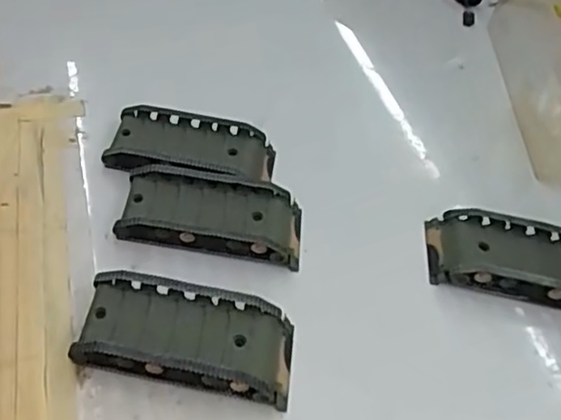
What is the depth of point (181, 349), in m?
0.286
